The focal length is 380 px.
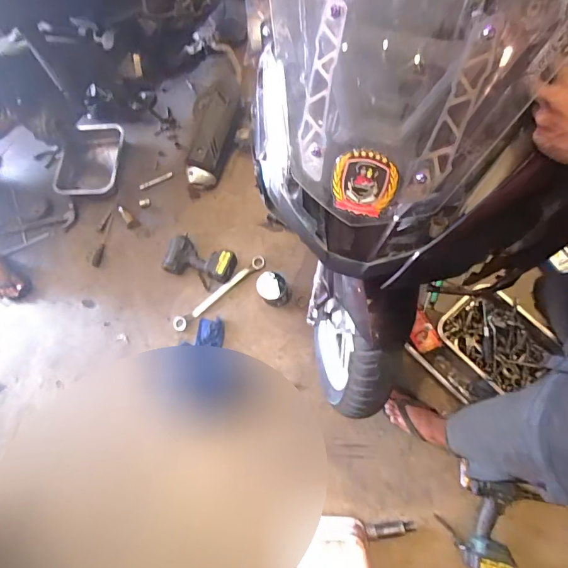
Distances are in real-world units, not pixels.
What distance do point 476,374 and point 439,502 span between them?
42.0cm

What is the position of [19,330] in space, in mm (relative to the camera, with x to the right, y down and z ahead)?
(-1056, 185, 1533)

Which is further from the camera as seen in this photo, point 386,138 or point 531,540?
point 531,540

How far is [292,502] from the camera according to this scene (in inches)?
48.09

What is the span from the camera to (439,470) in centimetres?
120.1

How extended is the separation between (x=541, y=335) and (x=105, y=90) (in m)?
2.19

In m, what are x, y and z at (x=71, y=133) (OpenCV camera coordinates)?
(-0.946, -0.671, 1.708)

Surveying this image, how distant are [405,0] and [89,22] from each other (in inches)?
62.42

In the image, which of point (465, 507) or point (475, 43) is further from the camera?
point (465, 507)

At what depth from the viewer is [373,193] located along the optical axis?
1.470ft

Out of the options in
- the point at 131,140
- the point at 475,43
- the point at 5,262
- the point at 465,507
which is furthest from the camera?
the point at 131,140

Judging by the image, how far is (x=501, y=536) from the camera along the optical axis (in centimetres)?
118.4

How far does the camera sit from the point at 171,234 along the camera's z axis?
5.332ft

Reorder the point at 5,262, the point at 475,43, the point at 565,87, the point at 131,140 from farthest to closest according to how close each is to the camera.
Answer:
the point at 131,140 > the point at 5,262 > the point at 565,87 > the point at 475,43

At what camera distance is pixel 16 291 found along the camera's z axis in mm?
1598

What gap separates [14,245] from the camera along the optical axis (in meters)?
1.73

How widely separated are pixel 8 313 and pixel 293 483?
1309mm

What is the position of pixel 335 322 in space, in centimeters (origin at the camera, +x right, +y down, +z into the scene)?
(14.2, 10.6, 105.1)

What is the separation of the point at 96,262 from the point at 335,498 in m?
1.30

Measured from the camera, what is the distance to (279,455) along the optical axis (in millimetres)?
1263

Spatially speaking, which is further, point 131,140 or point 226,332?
point 131,140

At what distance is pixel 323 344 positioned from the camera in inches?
48.88

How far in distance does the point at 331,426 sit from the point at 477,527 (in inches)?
19.31
